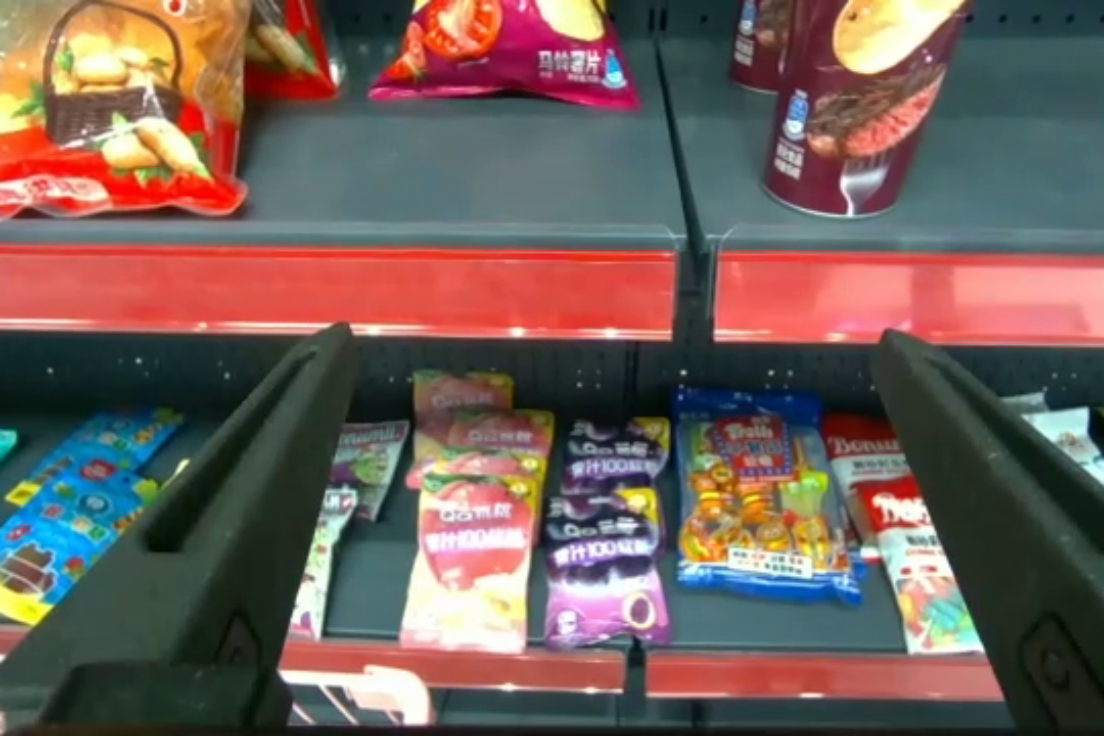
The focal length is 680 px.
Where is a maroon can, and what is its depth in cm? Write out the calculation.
Position in the image: (871, 48)
Edge pixels: (782, 84), (927, 114)
Apparent span = sqrt((927 - 782)^2 + (114 - 84)^2) = 148 px
Real span: about 6.2 cm
Depth = focal length * real span / apparent span = 680 * 6.2 / 148 = 28.5 cm
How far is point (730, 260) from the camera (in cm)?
29.9
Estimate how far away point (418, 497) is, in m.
0.688
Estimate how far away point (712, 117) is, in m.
0.407
